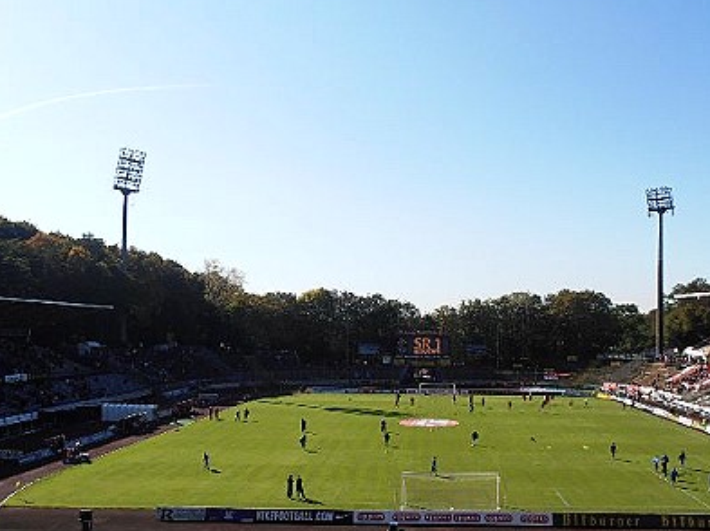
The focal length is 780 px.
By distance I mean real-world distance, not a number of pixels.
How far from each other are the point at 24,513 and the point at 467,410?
49.6 meters

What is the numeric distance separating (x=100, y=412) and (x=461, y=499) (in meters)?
44.9

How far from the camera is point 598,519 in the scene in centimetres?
3346

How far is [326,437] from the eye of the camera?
191ft

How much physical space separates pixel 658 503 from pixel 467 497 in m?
9.52

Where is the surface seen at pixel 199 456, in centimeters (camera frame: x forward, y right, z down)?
(5088, -1000, 1236)

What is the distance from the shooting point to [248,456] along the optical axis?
166 feet

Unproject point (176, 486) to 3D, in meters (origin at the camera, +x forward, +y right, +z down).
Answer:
(41.57, -9.41, 11.73)

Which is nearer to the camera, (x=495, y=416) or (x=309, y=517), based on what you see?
(x=309, y=517)

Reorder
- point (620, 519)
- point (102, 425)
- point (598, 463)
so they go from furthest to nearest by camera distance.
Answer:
point (102, 425) → point (598, 463) → point (620, 519)

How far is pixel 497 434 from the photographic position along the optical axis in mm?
60478

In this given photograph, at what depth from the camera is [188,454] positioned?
51676 mm

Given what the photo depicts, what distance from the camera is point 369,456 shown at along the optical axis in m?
50.4

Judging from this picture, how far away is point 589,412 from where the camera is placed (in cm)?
7709

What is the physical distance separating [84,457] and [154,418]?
19723 mm

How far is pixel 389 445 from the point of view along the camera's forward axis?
54.4 metres

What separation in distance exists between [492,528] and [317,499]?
30.1 ft

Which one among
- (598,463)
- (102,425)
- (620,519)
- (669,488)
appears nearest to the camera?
(620,519)

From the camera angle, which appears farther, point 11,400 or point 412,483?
point 11,400

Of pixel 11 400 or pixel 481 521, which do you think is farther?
pixel 11 400

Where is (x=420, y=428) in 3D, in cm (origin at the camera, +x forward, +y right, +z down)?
(6337, 535, 1346)

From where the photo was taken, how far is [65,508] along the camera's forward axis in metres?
37.4

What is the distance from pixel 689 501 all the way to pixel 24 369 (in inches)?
2430
